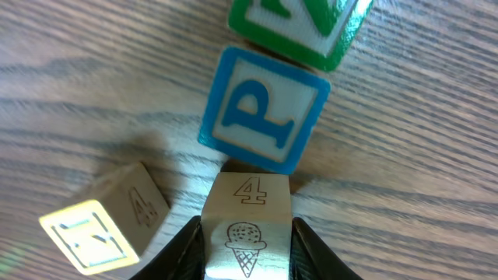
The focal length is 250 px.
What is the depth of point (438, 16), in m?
0.08
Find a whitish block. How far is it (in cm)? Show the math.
Location: (246, 222)
Opposite edges: (201, 225), (291, 226)
Size in pixels = sqrt((291 - 201)^2 + (226 - 225)^2) = 90 px
Actual size ≈ 3.0 cm
Distance = focal length * actual size / size in pixels = 250 * 3.0 / 90 = 8.3 cm
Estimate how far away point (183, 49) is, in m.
0.10
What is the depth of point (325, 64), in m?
0.06
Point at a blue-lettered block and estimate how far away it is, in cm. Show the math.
Location: (268, 96)
Opposite edges: (210, 92), (311, 129)
Size in pixels = sqrt((311 - 210)^2 + (129 - 92)^2) = 108 px
Actual size ≈ 2.9 cm
Distance = focal length * actual size / size in pixels = 250 * 2.9 / 108 = 6.7 cm
